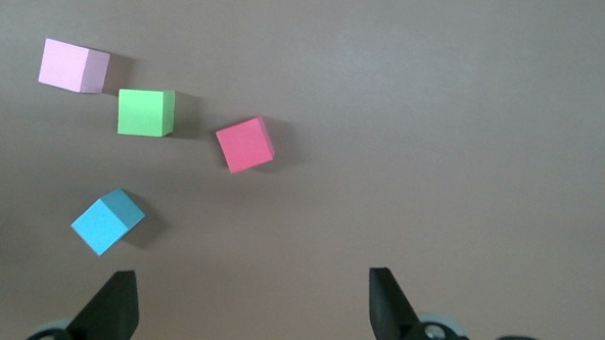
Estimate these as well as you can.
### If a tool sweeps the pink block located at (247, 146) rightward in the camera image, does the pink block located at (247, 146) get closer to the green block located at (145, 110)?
no

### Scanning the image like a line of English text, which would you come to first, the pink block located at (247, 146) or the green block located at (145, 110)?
the green block

